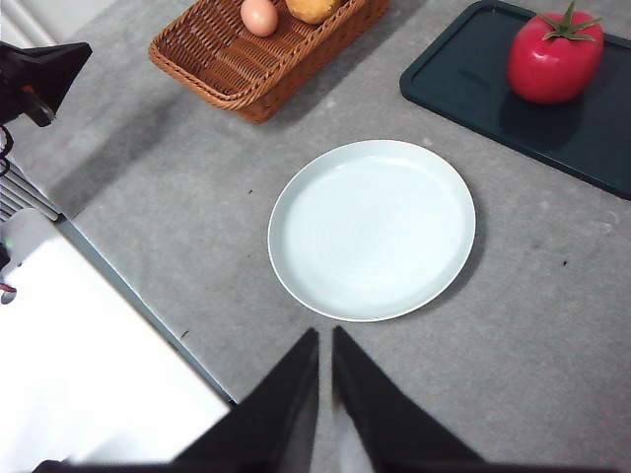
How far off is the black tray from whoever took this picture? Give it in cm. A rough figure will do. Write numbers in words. forty centimetres
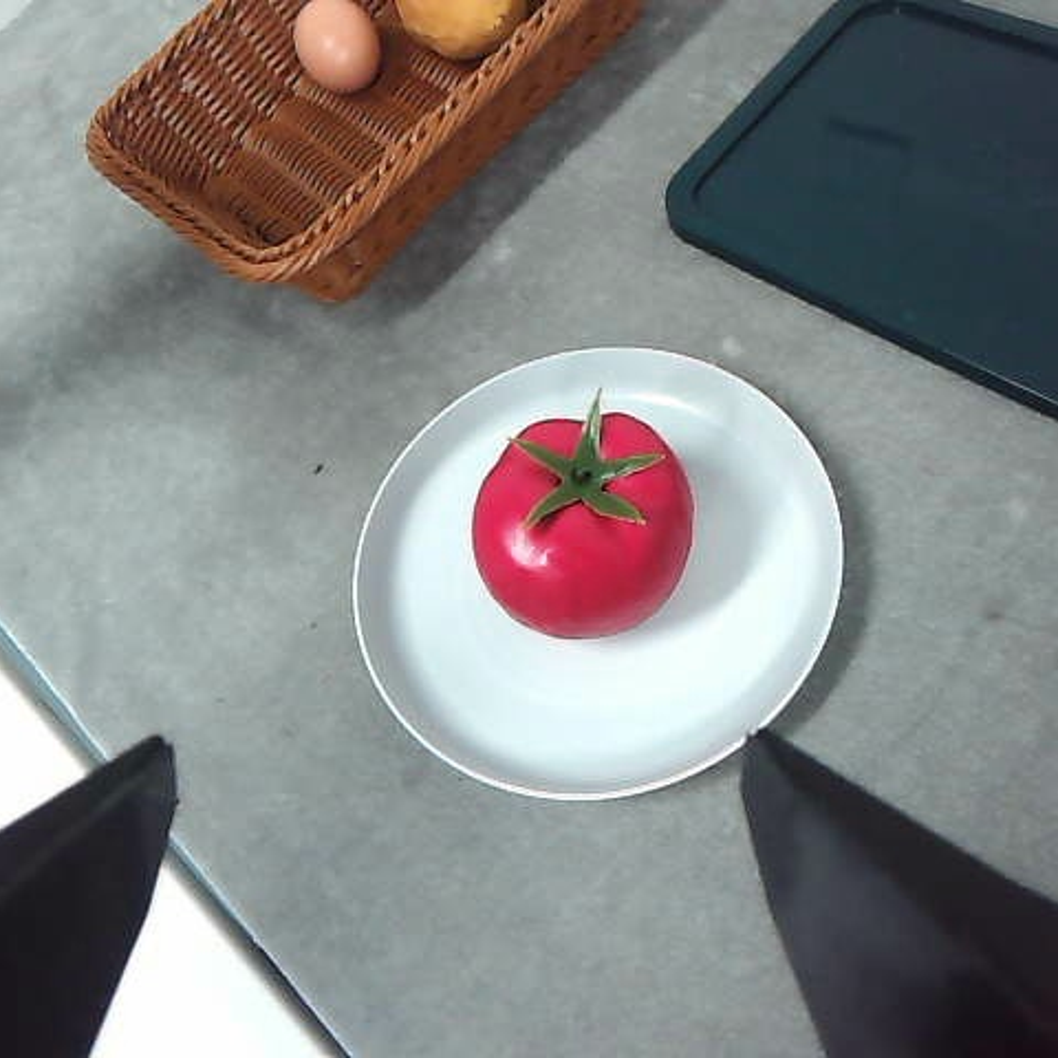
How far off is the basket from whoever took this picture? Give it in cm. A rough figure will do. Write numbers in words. fifty-four centimetres
